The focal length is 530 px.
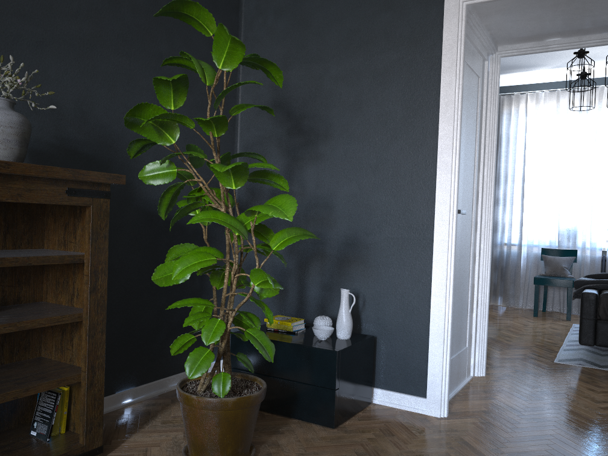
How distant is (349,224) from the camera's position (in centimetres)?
314

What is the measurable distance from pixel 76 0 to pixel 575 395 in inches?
139

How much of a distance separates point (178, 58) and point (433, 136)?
139 centimetres

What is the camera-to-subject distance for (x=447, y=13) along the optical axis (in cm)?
282

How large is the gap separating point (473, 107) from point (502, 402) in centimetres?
180

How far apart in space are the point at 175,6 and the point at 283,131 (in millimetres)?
1276

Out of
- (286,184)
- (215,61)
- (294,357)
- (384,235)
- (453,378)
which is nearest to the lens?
(215,61)

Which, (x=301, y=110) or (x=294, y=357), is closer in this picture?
(x=294, y=357)

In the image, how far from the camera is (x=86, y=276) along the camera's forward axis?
211 centimetres

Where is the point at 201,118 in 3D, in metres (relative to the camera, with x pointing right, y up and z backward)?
(-0.39, 0.42, -2.06)

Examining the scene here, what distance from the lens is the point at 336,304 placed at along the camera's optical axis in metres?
3.17

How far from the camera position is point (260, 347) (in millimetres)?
2081

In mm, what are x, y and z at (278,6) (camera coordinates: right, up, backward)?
(-158, 1402, -3403)

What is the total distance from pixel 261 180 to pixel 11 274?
3.66ft

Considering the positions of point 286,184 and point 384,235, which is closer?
point 286,184

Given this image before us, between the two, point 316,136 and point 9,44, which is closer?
point 9,44

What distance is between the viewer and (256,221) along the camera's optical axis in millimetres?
2171

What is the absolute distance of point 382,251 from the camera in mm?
3031

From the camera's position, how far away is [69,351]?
7.38ft

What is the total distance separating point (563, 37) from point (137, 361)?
10.6 feet

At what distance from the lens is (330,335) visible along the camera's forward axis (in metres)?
2.81

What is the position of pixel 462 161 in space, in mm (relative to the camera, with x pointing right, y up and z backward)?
(957, 401, -3226)

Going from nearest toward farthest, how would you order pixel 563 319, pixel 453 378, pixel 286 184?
pixel 286 184, pixel 453 378, pixel 563 319
